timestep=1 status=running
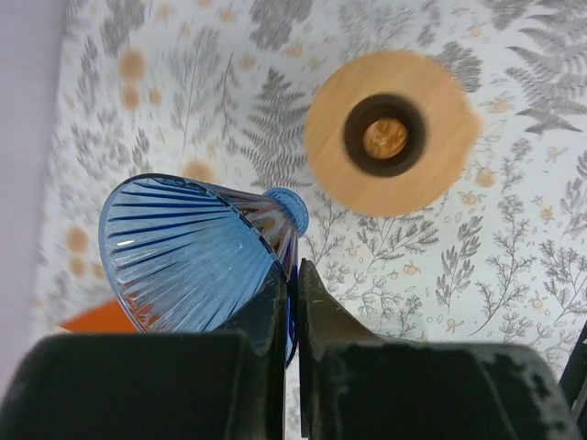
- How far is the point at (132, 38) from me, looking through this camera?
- Around 45.9 centimetres.
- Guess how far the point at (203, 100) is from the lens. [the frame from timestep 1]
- Somewhere near 44.5 centimetres.
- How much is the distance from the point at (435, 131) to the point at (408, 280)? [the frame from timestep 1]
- Estimated: 20.7 centimetres.
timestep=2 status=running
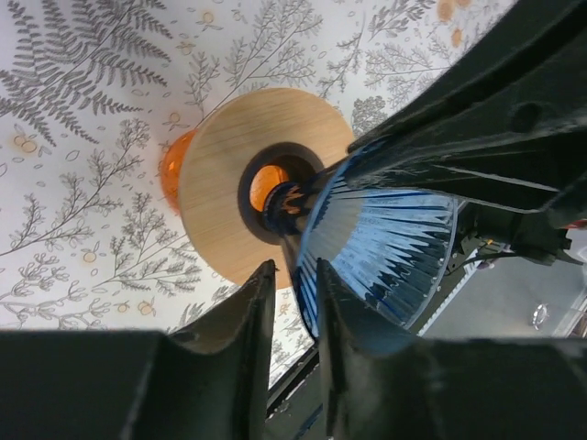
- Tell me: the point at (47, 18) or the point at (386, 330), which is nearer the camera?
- That would be the point at (386, 330).
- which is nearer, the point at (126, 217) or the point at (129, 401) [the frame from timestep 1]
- Looks like the point at (129, 401).
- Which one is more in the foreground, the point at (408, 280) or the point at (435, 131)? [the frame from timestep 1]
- The point at (435, 131), by the look of it.
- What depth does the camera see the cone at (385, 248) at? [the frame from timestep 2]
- I'd estimate 20.3 centimetres.
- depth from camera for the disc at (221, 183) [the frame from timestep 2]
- Roughly 19.0 centimetres.
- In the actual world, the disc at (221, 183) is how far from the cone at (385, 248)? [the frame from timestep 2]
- Approximately 9.7 centimetres.
